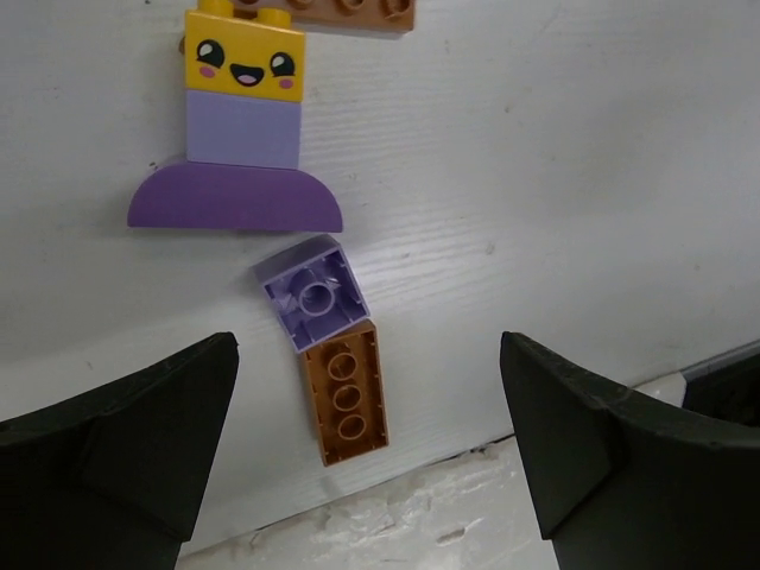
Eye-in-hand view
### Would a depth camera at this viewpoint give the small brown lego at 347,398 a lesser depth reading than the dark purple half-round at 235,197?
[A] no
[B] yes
A

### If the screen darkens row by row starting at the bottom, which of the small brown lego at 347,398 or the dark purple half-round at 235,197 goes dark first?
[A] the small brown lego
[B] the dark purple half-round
A

